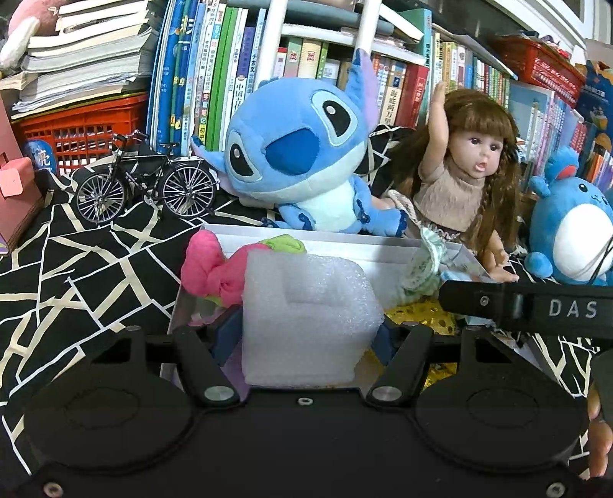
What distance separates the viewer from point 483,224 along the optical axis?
1.047 ft

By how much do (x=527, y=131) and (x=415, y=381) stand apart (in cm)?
54.5

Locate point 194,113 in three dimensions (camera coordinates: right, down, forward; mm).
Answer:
(-132, -155, 303)

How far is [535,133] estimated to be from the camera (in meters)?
0.372

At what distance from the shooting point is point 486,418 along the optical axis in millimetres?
43

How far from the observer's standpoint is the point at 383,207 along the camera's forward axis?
0.317 m

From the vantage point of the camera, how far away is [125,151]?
27.1cm

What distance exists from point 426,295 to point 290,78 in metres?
0.227

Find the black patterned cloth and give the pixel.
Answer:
[88, 268]

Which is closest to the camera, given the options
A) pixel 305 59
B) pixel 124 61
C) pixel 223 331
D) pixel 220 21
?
pixel 223 331

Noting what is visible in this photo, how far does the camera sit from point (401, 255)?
0.960ft

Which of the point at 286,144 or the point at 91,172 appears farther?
the point at 91,172

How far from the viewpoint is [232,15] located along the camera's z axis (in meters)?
0.253

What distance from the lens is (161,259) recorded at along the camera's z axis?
9.78 inches

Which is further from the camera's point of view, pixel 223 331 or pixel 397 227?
pixel 397 227

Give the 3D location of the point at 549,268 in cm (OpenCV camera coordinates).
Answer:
(39.4, 4.3, 33.3)

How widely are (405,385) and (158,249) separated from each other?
0.264 metres

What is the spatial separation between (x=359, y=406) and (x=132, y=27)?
0.366m
